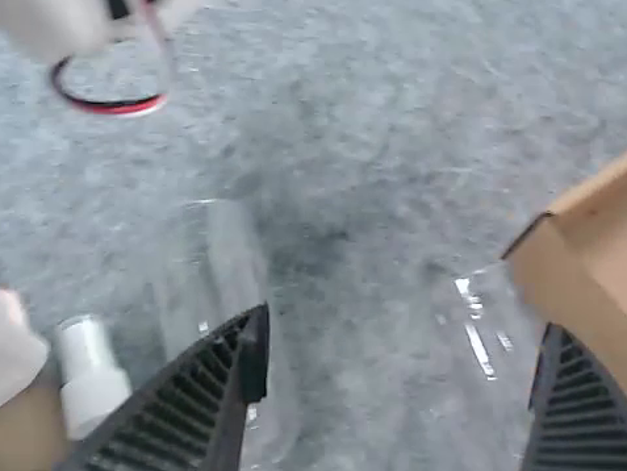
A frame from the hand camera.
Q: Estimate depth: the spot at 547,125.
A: About 29.2 centimetres.
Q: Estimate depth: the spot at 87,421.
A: About 22.2 centimetres.
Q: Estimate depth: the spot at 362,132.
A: About 28.5 centimetres.
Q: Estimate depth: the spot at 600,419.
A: About 9.5 centimetres.
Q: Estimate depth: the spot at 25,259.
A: About 26.0 centimetres.
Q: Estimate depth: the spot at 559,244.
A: About 23.9 centimetres.
